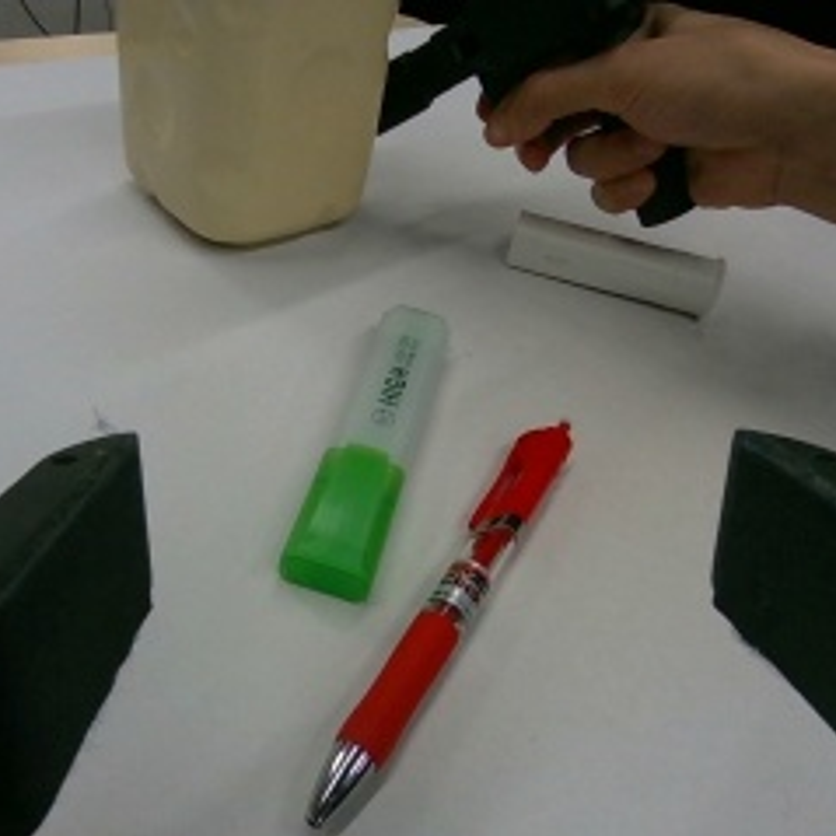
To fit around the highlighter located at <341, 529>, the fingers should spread 2.1 centimeters.
